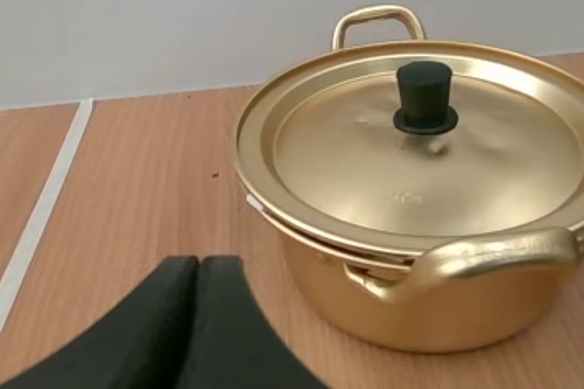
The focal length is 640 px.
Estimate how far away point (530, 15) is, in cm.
47.7
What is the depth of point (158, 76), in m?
0.496
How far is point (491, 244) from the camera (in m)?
0.197
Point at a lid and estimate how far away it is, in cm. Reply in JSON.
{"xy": [428, 160], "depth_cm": 26.0}
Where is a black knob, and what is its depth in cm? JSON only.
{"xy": [426, 96], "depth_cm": 26.8}
